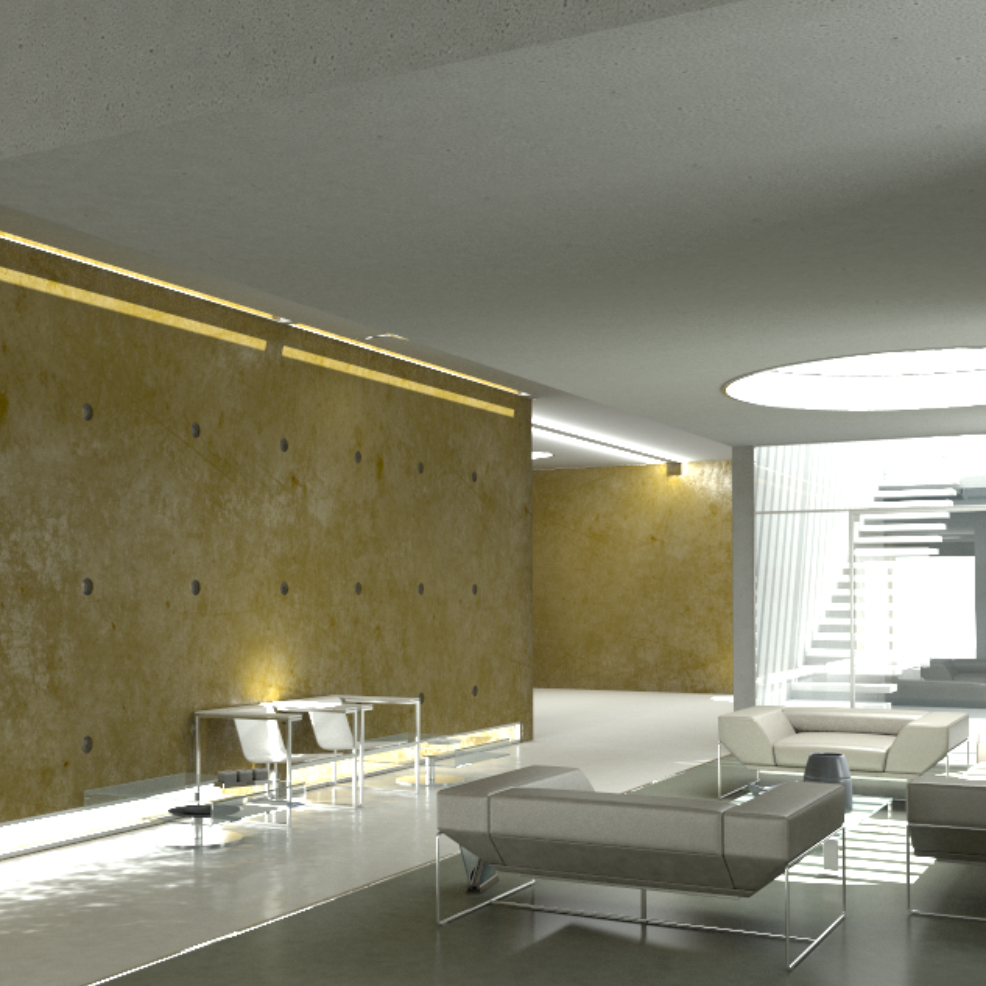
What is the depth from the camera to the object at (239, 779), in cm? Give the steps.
Opposite edges: (216, 779), (267, 775)
Actual span across the line of sight ≈ 29.9 cm
Apparent span = sqrt((267 - 216)^2 + (779 - 775)^2) = 51 px
Focal length ≈ 1380 px
Distance from the camera = focal length * actual span / apparent span = 1380 * 29.9 / 51 = 809.1 cm
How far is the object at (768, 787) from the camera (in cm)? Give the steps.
Opposite edges: (750, 793), (798, 779)
Actual span across the line of sight ≈ 28.5 cm
Apparent span = sqrt((798 - 750)^2 + (793 - 779)^2) = 50 px
Distance from the camera = focal length * actual span / apparent span = 1380 * 28.5 / 50 = 786.6 cm
